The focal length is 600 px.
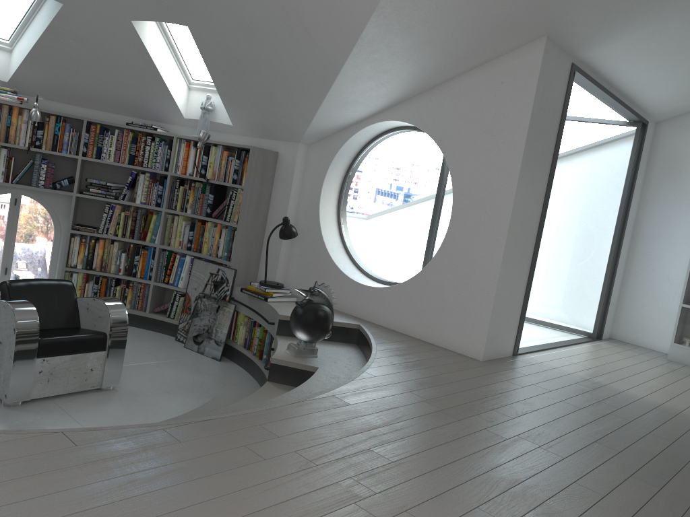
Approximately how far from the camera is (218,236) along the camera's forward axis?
19.7 feet

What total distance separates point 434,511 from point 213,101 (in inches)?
198

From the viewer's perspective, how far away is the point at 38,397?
4012 mm

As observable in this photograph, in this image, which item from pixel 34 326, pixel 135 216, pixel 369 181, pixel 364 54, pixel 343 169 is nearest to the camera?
pixel 34 326

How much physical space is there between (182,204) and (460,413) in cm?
396

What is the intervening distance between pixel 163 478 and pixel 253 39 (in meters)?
3.63

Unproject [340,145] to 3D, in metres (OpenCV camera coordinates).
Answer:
(-0.04, -0.89, 5.61)

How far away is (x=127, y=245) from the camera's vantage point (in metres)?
6.51

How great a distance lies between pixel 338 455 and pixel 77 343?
2555 mm

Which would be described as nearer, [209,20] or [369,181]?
[209,20]

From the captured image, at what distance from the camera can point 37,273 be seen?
30.1 meters

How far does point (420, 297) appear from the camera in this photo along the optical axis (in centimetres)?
492

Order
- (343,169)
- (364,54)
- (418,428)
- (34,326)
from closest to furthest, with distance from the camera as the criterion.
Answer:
(418,428)
(34,326)
(364,54)
(343,169)

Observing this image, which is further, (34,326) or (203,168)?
(203,168)

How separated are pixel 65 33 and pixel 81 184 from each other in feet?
5.34

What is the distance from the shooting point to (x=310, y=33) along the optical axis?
14.1 ft

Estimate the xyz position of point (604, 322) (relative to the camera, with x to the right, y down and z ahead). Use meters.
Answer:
(2.82, 0.89, 6.51)

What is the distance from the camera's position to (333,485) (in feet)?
7.11

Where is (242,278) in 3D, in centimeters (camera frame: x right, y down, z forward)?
(-102, 37, 591)

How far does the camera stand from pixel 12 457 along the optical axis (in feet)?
6.45

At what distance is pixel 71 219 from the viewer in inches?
240

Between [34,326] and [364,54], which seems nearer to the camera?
[34,326]

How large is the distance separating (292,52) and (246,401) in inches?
103
